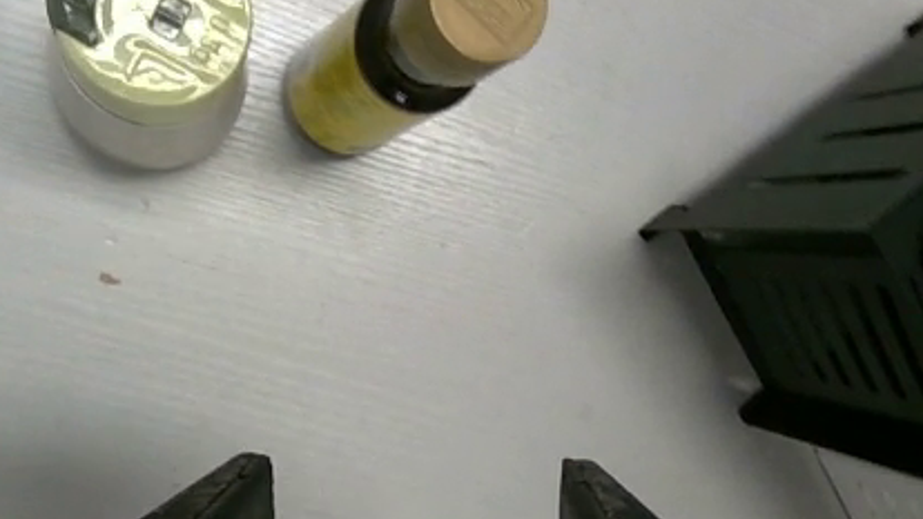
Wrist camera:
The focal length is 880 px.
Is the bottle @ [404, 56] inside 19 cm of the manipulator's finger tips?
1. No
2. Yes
2.
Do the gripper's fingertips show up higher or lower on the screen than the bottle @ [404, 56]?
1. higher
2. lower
2.
